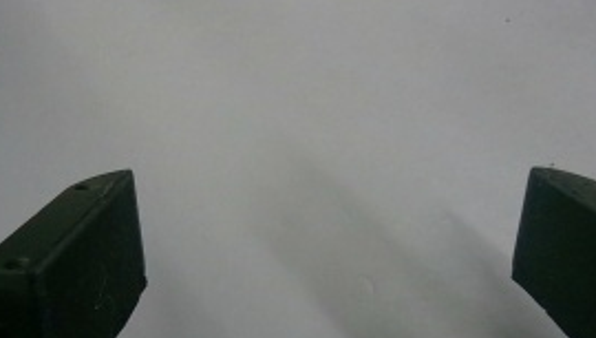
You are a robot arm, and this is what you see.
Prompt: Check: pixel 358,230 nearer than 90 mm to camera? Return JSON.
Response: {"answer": false}

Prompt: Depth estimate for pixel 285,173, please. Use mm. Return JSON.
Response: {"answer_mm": 145}

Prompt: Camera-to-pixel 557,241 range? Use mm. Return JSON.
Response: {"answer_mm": 85}

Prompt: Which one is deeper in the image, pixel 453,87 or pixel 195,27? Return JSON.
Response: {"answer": "pixel 195,27"}

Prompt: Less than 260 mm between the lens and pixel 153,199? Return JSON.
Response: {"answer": true}

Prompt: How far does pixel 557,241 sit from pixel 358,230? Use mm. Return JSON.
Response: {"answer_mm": 55}

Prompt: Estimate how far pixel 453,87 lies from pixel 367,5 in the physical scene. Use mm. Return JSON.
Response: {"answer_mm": 43}

